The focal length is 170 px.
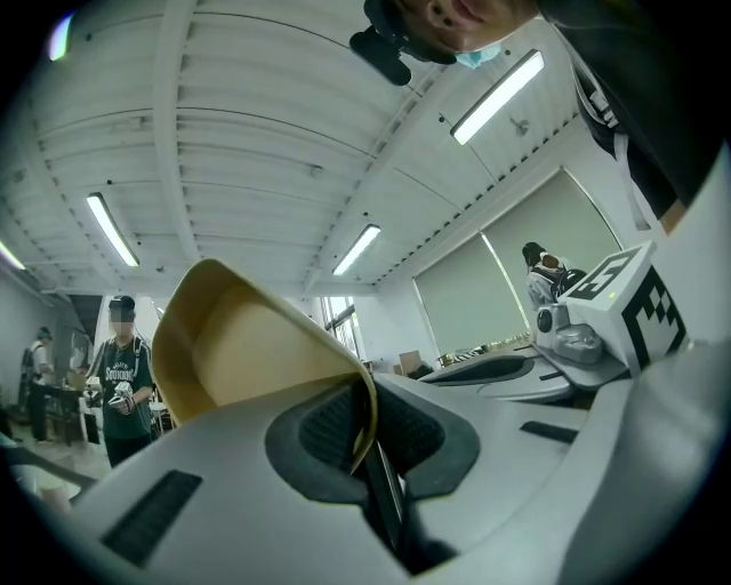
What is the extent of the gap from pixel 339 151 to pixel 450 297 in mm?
3341

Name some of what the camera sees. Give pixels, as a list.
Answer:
- container (241,354)

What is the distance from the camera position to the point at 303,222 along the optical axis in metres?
2.341

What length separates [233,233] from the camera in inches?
81.61

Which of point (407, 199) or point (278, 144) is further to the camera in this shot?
point (407, 199)

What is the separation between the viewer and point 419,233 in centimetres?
334.9

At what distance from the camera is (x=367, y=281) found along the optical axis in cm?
491.0

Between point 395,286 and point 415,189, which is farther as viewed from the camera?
point 395,286

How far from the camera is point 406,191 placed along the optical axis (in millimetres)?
2268

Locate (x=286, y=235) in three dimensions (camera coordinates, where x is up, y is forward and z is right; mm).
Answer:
(857, 2488, -1244)

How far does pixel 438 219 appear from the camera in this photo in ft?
10.038

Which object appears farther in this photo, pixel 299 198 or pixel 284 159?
pixel 299 198

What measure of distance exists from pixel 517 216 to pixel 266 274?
498.3 centimetres

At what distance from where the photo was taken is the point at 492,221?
2.665 meters

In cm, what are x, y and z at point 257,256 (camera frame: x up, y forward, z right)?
(59.4, 268.1, -187.7)

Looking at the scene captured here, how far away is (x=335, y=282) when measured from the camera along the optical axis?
4.444 m

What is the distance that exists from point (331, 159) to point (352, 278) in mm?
3058

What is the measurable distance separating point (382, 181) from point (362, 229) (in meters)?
0.929
